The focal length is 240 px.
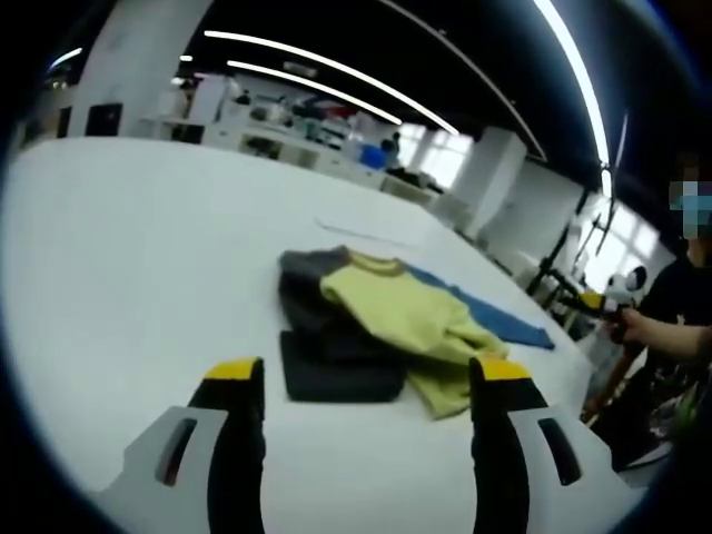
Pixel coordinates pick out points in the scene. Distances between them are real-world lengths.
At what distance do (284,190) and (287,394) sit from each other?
542 mm

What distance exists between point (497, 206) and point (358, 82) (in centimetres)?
447.0

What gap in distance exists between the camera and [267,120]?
455.2 centimetres

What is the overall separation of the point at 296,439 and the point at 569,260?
4.087ft

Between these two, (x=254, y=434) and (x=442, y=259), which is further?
(x=442, y=259)

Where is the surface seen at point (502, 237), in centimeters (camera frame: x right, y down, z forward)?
(276.1, -47.4, 418.9)

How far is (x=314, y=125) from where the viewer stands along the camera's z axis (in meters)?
4.914

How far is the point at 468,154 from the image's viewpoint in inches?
171.17

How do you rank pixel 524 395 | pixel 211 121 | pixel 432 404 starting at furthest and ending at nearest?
pixel 211 121
pixel 432 404
pixel 524 395

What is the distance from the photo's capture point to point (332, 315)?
228mm

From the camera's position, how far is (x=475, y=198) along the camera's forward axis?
389.9cm

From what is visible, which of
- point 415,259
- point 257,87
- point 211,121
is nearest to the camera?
point 415,259

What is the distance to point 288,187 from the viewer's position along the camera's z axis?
626mm

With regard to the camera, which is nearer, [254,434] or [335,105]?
[254,434]

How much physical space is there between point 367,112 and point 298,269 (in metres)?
6.537

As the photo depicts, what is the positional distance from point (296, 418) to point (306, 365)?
48mm

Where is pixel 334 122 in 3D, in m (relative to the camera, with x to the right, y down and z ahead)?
(-0.760, -3.386, 5.070)

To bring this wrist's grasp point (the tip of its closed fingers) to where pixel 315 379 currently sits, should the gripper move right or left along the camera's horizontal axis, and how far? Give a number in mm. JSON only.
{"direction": "left", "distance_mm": 38}

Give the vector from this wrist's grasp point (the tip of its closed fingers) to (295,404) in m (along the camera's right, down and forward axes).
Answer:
(-0.051, 0.059, 0.027)

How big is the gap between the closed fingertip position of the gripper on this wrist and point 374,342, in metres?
0.102

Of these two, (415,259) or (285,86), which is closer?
(415,259)

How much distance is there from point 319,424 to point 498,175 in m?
4.599

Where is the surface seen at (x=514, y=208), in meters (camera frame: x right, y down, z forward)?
(3.028, -1.064, 4.033)

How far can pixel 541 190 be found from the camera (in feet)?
11.774

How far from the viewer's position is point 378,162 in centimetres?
254.5

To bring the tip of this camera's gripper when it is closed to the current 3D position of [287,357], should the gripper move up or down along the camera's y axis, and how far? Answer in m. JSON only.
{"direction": "down", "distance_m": 0.030}

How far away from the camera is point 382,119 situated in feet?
18.459
